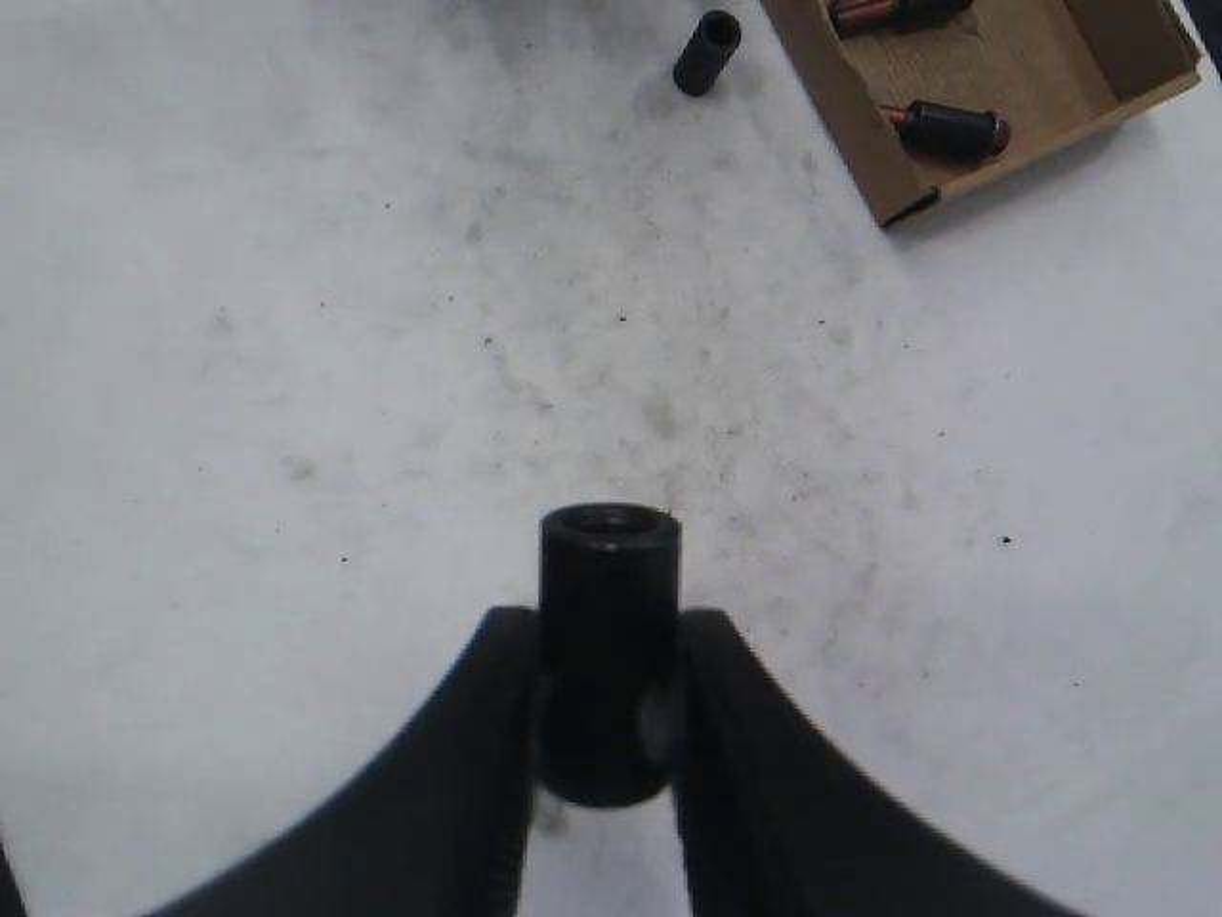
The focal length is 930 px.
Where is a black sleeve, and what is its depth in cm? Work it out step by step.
Position in the image: (608, 612)
Edges: (610, 503), (610, 807)
Size in the image = 807 - 503 = 304 px
Physical size ≈ 3.6 cm
Depth = focal length · physical size / size in the image = 930 · 3.6 / 304 = 11.0 cm
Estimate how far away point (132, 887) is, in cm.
29.6
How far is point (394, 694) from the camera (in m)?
0.324
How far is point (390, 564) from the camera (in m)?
0.331
